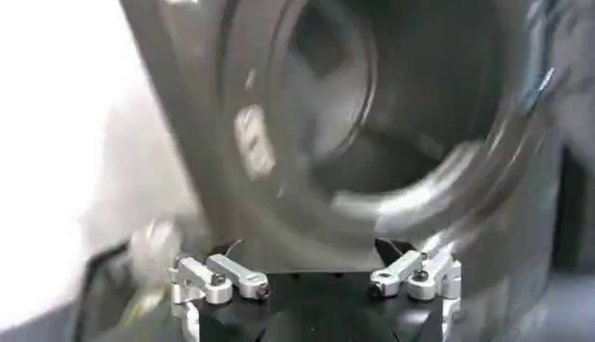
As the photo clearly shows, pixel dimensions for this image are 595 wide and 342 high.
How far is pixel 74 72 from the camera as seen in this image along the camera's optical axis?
2.848ft

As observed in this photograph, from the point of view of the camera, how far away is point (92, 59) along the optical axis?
896 millimetres

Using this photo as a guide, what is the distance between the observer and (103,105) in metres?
0.898

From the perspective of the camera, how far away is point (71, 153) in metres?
0.864

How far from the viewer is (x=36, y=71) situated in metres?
0.827

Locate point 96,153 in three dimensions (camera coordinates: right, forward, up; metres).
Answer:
(-0.587, 0.897, 0.052)

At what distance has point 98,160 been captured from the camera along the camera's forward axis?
90.1 centimetres

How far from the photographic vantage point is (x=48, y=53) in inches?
33.04

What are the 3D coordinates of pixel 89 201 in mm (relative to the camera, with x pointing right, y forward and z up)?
(-608, 899, -88)

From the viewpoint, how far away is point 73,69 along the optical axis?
87.1cm

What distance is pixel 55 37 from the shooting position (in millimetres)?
845

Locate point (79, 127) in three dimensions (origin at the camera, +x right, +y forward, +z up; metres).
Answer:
(-0.617, 0.869, 0.124)
